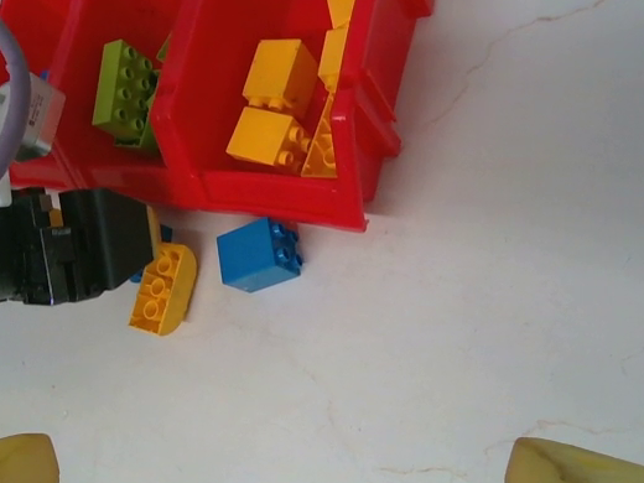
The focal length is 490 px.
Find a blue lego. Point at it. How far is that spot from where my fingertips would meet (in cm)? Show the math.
Where the fingertips would meet: pixel (282, 460), depth ≈ 9.4 cm
Blue lego: pixel (259, 255), depth ≈ 28.8 cm
Forward = object depth - fingertip depth = 28.8 - 9.4 = 19.4 cm
Right of the fingertips ≈ -1.1 cm
Down from the fingertips ≈ -5.2 cm
Distance = √(forward² + right² + down²) = √(19.4² + (-1.1)² + (-5.2)²) = 20.1 cm
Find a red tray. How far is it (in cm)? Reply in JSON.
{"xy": [187, 105], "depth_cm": 28.4}
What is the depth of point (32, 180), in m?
0.420
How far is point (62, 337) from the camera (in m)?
0.415
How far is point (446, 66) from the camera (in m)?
0.283
